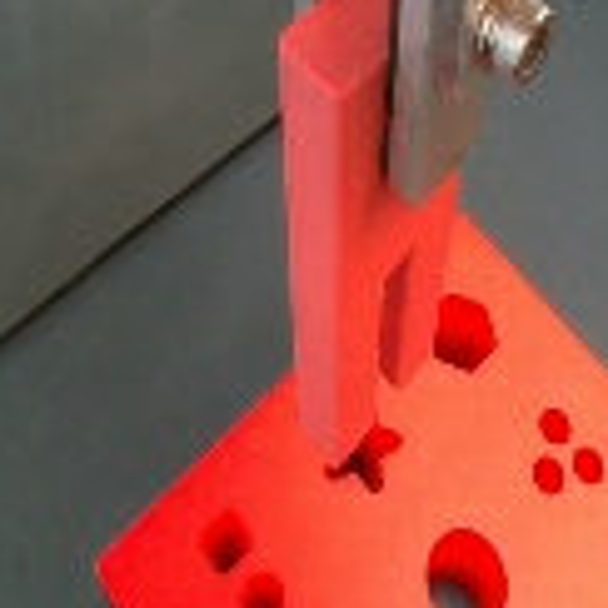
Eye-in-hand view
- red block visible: YES.
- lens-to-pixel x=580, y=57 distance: 0.55 metres.
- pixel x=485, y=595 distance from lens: 0.36 metres.
